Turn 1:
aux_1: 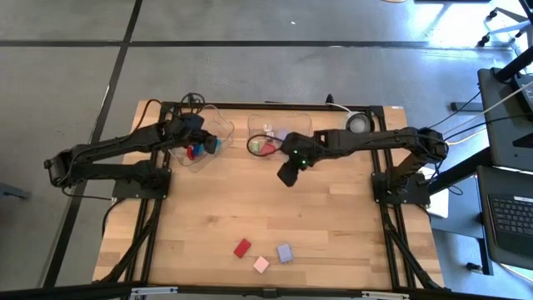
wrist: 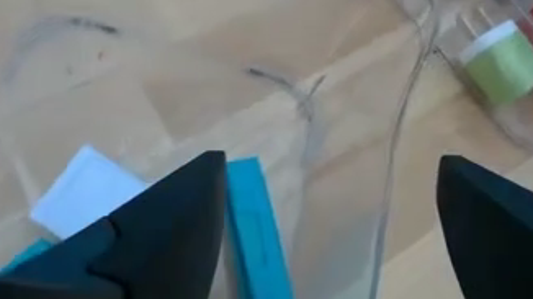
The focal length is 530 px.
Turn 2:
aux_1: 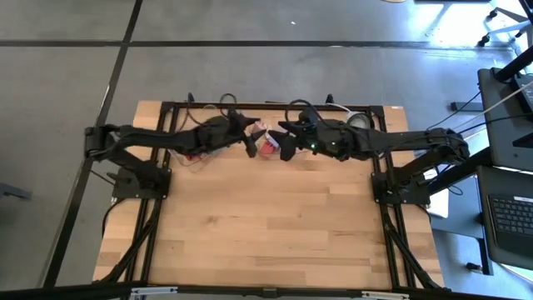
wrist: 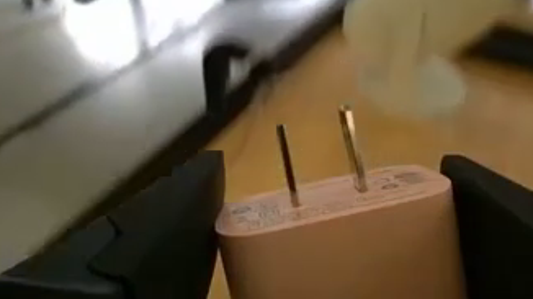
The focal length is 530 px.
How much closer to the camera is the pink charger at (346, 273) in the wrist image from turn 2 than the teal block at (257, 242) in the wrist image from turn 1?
12.3 cm

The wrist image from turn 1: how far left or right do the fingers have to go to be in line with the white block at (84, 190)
left by 9.5 cm

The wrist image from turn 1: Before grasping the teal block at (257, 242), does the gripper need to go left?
yes

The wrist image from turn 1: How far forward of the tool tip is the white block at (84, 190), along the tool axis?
approx. 10.0 cm

